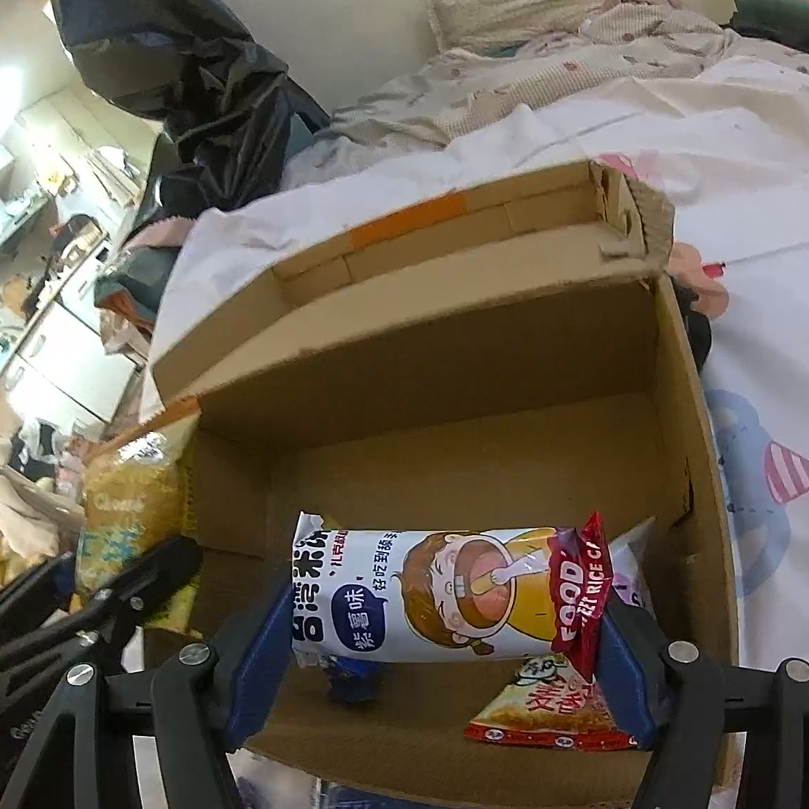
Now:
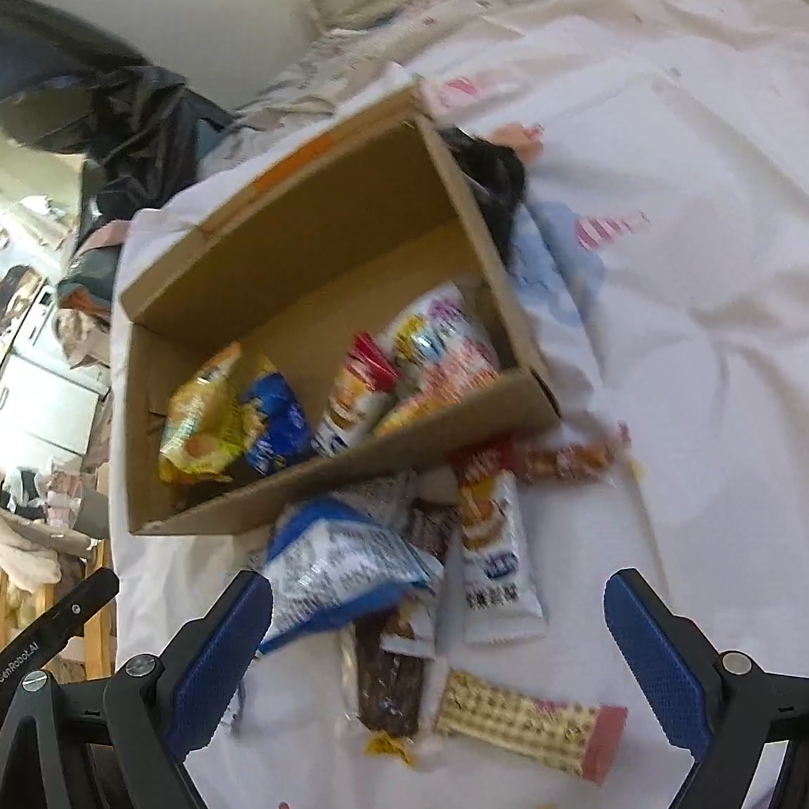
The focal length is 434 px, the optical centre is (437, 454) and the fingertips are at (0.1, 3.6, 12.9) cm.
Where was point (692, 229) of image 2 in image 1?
out of view
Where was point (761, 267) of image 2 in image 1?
out of view
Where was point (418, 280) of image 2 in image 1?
[567, 473]
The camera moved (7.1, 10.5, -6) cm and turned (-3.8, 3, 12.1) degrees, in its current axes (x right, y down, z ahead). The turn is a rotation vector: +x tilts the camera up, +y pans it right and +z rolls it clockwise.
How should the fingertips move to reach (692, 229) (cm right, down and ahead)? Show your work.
In image 1: out of view, so can't triangulate
Depth: about 20.7 cm
Right of the camera: about 15.8 cm
Down from the camera: about -14.0 cm
From the fingertips = (right, down, depth) - fingertips = (15.8, -14.0, 20.7) - (0.1, 3.6, 12.9) = (15.7, -17.6, 7.8) cm
Would closing now pinch that exact spot? no
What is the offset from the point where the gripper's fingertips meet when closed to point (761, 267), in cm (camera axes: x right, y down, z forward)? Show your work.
In image 1: out of view, so can't triangulate
Depth: about 17.6 cm
Right of the camera: about 18.3 cm
Down from the camera: about -10.6 cm
From the fingertips = (right, down, depth) - fingertips = (18.3, -10.6, 17.6) - (0.1, 3.6, 12.9) = (18.2, -14.2, 4.7) cm
Would closing now pinch that exact spot? no
